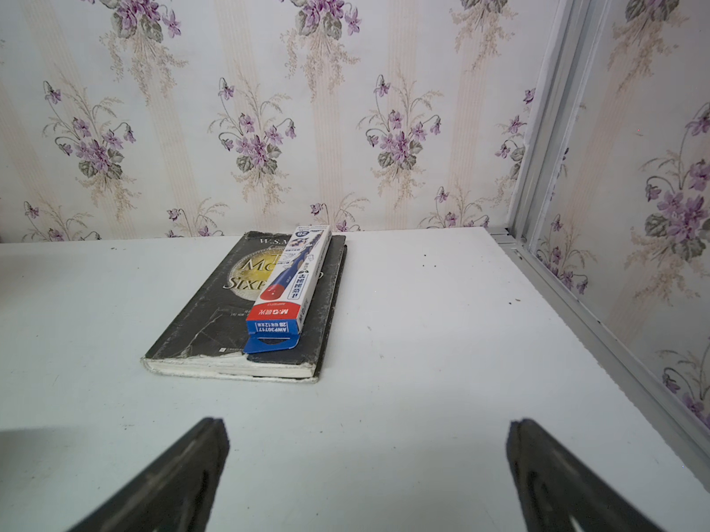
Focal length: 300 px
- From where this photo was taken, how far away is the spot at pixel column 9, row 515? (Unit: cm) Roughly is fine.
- Approximately 19 centimetres.
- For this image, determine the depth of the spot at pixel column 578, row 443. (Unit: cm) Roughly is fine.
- Approximately 21 centimetres.
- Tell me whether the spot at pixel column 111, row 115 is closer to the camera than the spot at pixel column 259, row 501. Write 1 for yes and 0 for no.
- 0
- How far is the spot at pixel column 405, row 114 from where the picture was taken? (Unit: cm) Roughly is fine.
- Approximately 46 centimetres.
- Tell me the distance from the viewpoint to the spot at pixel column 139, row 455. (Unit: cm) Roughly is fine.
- Approximately 21 centimetres.
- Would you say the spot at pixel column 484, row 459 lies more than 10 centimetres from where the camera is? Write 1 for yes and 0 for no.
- 1
